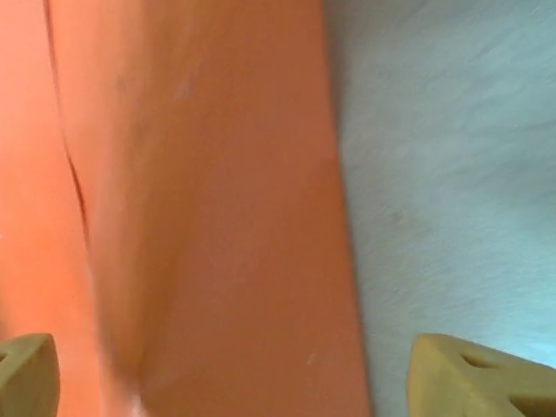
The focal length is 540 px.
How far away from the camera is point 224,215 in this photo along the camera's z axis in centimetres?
9.8

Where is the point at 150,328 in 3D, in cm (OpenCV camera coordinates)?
(-2.3, 2.1, 9.5)

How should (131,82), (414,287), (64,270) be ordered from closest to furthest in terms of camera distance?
(131,82)
(64,270)
(414,287)

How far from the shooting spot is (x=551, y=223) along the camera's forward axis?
0.383ft

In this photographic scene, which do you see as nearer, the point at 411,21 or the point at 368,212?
the point at 411,21

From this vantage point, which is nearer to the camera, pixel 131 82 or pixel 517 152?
pixel 131 82

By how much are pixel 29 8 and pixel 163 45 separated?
33mm

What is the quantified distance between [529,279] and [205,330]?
0.071 metres

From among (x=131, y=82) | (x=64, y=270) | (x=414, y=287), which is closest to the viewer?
(x=131, y=82)

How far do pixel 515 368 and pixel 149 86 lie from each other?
69mm

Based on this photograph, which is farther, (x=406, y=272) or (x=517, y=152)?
(x=406, y=272)

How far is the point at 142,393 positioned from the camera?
0.315 feet

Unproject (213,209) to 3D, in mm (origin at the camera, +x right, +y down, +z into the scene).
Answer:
(-12, 0, 96)

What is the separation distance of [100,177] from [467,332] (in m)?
0.095

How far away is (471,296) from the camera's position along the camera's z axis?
0.132m

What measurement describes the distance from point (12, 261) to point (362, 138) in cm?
9.4

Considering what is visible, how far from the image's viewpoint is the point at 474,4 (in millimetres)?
114

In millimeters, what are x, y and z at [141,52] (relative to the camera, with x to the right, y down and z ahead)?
(-22, -25, 83)

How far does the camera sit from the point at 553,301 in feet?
0.397

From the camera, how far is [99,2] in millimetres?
82

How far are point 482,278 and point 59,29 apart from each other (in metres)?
0.105

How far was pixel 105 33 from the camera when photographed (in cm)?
8.3

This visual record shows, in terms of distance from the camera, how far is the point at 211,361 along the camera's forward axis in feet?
0.342
